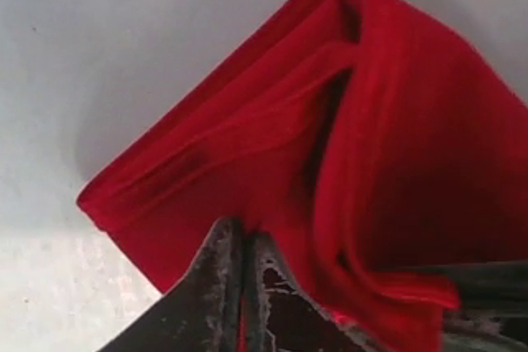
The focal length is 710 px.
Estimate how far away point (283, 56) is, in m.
0.148
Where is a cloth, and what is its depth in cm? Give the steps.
Location: (354, 138)
Endpoints: (220, 66), (443, 310)
Apparent size = √((443 − 220)² + (310 − 66)²) = 331 px
Real size ≈ 6.7 cm
Depth = focal length × real size / apparent size = 710 × 6.7 / 331 = 14.4 cm
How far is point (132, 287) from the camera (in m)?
0.168
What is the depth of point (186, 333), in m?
0.090
